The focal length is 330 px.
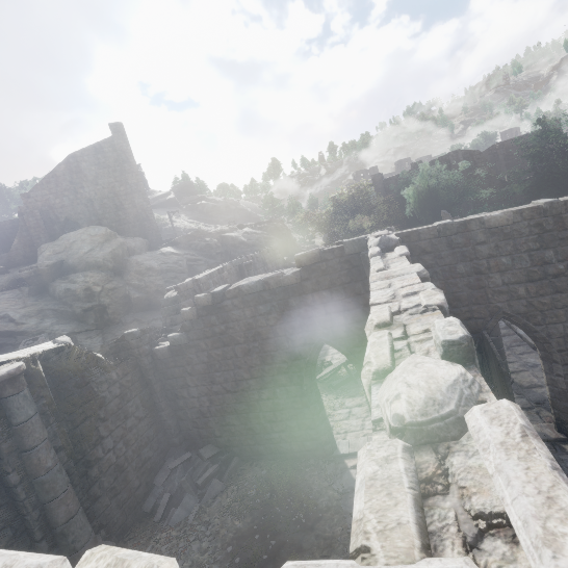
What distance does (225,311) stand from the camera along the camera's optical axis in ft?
37.1

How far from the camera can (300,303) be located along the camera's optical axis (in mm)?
10532

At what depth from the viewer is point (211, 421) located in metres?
12.5

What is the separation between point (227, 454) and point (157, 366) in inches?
160

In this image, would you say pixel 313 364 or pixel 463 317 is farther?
pixel 313 364

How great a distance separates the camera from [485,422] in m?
1.32

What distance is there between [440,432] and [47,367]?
10.8m

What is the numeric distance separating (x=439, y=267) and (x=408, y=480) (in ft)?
29.2

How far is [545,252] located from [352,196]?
78.3 feet

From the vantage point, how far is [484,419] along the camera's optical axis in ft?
4.39

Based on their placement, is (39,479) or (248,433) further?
(248,433)

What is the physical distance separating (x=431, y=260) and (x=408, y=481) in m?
8.84

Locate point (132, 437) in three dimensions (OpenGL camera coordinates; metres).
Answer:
(-4.94, -5.05, -11.39)

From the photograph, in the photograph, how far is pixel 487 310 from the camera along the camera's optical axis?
9.01 metres

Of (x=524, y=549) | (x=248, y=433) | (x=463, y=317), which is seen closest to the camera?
(x=524, y=549)

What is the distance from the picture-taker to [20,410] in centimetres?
808

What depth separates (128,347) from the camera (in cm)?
1241

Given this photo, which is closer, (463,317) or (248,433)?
(463,317)

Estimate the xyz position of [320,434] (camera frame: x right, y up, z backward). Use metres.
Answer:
(1.27, -5.04, -11.22)

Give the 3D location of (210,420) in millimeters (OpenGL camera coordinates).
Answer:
(-2653, -5015, -12504)

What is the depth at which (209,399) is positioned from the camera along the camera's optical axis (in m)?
12.3

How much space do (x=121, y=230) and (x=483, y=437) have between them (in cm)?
3834

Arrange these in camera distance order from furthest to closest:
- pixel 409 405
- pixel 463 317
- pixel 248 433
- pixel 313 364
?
pixel 248 433 > pixel 313 364 > pixel 463 317 > pixel 409 405
